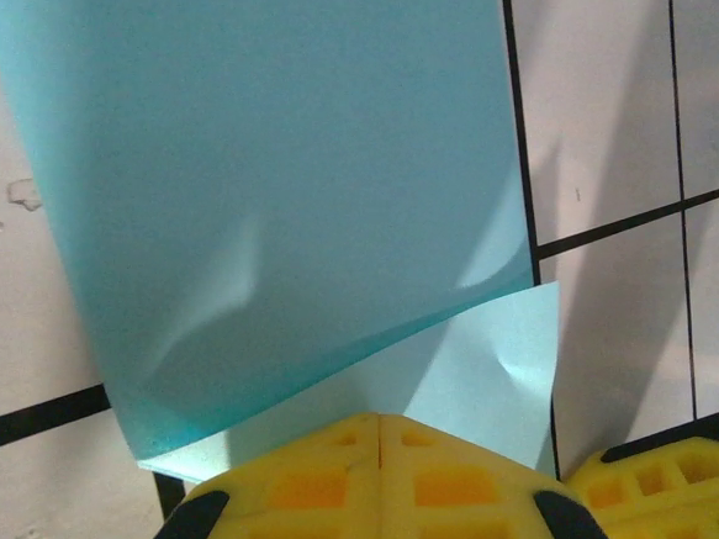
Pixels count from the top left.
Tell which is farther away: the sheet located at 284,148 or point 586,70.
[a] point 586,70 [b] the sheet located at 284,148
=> [a] point 586,70
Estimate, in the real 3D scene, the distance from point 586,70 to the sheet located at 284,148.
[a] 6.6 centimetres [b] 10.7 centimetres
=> [b] 10.7 centimetres
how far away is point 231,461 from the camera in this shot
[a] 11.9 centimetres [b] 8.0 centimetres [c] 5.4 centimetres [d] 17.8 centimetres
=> [b] 8.0 centimetres
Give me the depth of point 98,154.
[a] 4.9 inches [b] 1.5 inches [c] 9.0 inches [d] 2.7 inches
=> [d] 2.7 inches
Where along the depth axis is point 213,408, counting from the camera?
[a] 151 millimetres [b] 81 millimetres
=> [b] 81 millimetres
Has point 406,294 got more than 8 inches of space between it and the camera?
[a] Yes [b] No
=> [b] No
